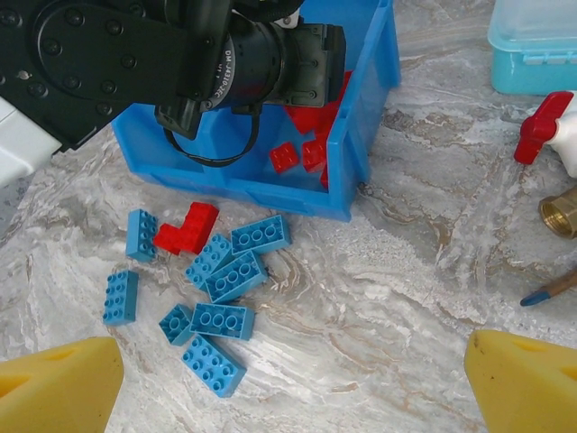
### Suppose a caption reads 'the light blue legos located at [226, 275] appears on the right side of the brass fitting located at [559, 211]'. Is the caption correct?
no

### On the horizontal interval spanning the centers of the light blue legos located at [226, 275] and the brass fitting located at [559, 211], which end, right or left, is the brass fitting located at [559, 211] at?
right

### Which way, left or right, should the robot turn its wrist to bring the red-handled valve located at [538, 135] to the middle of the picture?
right

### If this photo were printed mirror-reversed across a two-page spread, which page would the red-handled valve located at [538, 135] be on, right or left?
left

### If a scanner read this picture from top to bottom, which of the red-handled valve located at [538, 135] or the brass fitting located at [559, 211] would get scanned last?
the brass fitting

